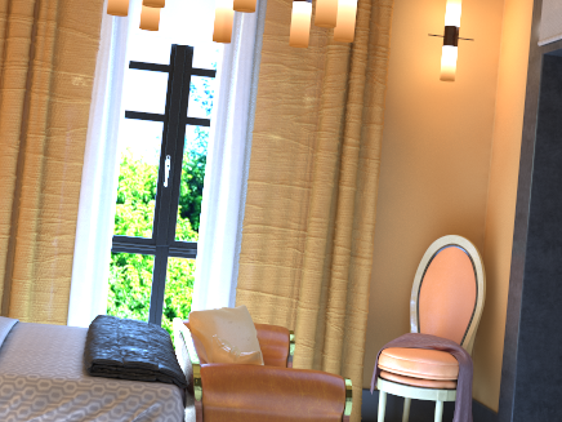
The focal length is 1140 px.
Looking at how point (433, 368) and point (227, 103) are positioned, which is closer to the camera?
point (433, 368)

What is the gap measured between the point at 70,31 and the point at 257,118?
3.81 feet

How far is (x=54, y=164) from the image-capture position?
6.38 meters

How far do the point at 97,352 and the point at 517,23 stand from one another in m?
3.44

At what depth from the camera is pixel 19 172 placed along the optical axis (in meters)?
6.37

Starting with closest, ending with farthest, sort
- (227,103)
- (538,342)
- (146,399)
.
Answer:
(146,399) → (538,342) → (227,103)

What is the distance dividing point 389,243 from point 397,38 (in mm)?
1223

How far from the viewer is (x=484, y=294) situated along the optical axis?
6.55 meters

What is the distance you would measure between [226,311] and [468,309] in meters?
1.61

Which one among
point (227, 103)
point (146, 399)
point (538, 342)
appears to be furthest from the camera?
point (227, 103)

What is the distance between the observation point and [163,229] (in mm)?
6850

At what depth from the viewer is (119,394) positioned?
4.19 meters

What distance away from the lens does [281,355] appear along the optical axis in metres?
5.85

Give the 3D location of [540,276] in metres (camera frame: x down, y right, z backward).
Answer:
(0.35, 1.38, -6.10)

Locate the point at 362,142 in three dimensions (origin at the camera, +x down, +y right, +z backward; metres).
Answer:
(-0.40, 0.48, -6.63)

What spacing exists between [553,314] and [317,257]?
1331 mm

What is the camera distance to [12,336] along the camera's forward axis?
5.03m

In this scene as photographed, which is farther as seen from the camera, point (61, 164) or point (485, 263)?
point (485, 263)

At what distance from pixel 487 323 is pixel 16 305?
2.69 metres

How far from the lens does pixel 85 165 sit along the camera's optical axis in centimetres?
639

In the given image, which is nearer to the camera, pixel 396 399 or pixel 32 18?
pixel 32 18

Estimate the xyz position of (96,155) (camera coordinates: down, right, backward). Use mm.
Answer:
(-312, -1039, -6397)

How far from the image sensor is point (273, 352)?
5831 millimetres
